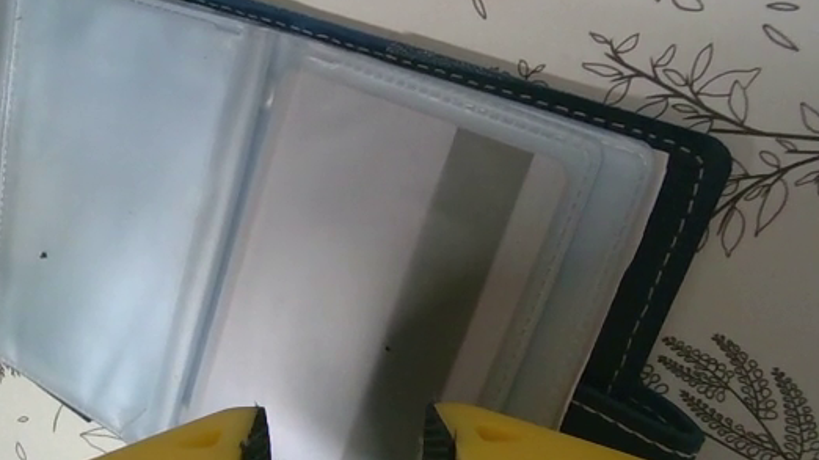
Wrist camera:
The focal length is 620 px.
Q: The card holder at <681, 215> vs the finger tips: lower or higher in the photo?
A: higher
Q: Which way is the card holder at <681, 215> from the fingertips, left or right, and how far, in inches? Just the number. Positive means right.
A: +2.0
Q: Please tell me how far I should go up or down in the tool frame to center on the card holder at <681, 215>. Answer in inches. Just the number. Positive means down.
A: -1.2
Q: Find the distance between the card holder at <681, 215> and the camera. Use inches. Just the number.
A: 3.7
